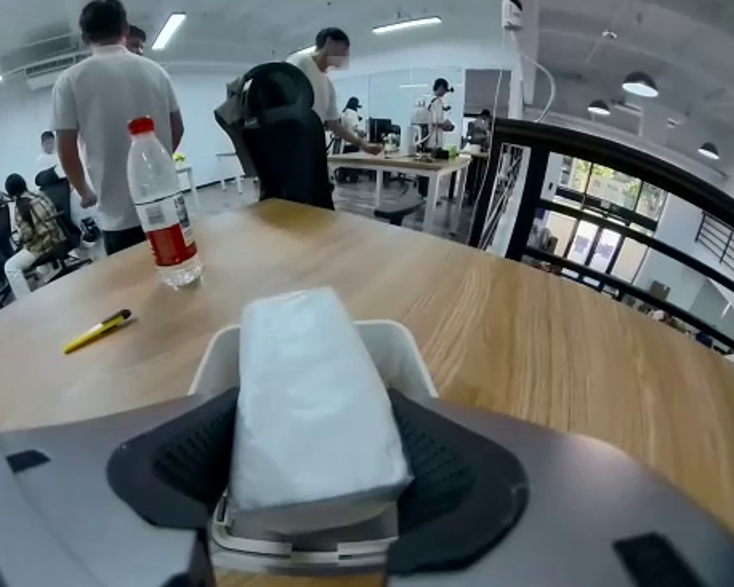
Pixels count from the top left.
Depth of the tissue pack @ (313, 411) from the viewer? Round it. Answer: Roughly 7 centimetres from the viewpoint.
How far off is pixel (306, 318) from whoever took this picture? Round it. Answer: I'd estimate 10 centimetres.
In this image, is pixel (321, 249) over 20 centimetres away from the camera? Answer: yes
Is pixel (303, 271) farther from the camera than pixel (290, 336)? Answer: yes
